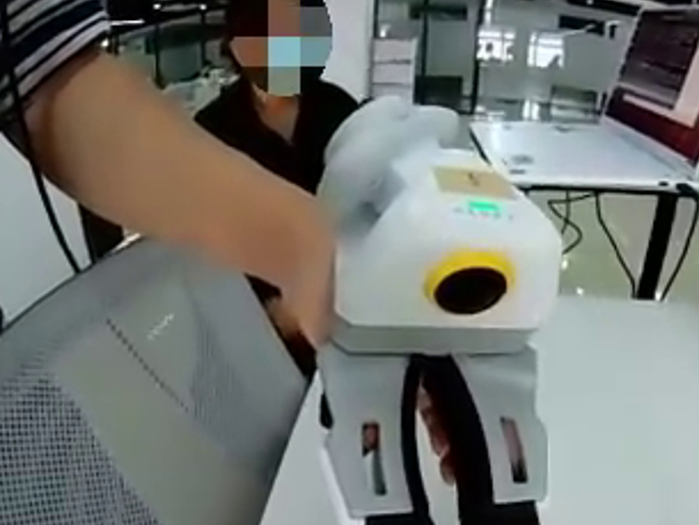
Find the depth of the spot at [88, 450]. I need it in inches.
about 8.7 in
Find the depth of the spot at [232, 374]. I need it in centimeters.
about 34.6 cm
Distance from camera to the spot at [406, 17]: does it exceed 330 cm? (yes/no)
yes
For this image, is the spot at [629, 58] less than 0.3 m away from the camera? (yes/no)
no
